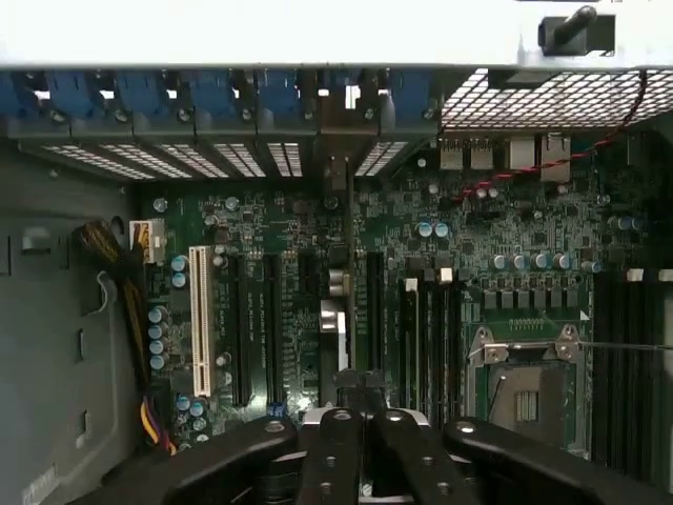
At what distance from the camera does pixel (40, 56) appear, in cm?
9
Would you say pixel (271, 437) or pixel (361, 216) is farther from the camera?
pixel (361, 216)
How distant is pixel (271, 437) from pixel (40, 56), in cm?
10
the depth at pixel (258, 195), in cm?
25
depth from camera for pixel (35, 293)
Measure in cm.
16
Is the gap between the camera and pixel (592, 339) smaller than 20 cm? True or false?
false
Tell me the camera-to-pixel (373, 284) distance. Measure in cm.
25
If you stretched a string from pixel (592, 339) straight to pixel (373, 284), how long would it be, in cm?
14
